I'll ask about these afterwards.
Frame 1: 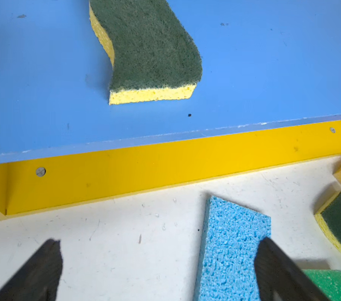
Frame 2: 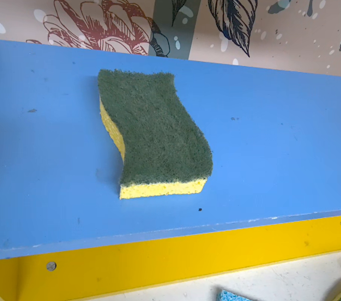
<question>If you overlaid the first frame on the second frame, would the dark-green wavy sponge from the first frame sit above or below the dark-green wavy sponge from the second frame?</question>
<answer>above</answer>
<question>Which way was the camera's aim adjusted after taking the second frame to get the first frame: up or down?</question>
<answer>down</answer>
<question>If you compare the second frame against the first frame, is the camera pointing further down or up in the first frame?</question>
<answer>down</answer>
